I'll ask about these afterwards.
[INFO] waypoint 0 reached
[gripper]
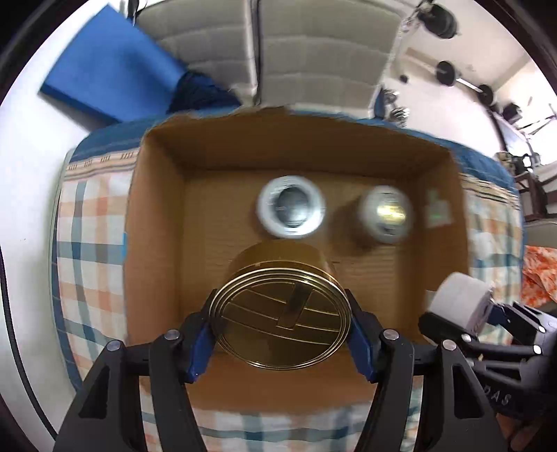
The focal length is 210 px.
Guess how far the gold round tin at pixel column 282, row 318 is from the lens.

9.2 cm.

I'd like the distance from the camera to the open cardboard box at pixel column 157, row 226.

20.6 cm.

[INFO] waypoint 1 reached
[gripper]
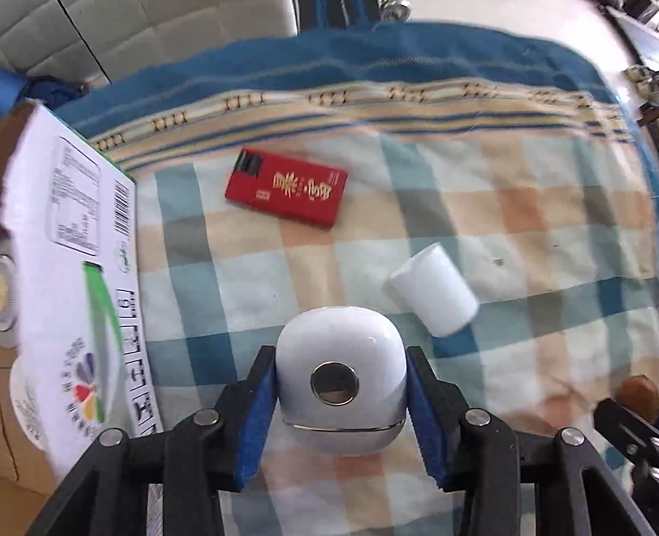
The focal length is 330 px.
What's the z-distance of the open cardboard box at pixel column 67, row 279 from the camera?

11.1 cm.

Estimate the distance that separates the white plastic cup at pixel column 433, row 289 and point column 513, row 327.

7.0 cm.

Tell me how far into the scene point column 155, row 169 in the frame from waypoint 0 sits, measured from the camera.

19.3 cm.

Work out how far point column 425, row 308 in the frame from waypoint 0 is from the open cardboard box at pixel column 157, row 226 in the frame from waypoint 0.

33.7 cm.

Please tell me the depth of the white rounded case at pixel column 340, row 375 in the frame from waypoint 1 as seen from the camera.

10.0 cm.

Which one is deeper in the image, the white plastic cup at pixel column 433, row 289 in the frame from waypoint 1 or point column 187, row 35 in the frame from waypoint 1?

Point column 187, row 35 in the frame from waypoint 1.

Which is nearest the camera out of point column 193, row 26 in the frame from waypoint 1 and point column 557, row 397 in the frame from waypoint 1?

Point column 557, row 397 in the frame from waypoint 1.

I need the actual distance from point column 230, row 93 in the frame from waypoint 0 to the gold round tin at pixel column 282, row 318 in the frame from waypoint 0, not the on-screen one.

76.4 cm.

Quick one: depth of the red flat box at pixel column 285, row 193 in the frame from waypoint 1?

18.8 cm.

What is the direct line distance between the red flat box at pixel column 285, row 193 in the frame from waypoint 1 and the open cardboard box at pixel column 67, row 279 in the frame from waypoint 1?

12.7 cm.

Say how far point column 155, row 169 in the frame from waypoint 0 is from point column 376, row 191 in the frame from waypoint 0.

24.3 cm.

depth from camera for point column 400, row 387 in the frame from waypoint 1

10.3 cm.

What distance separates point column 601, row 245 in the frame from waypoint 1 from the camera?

18.3 cm.

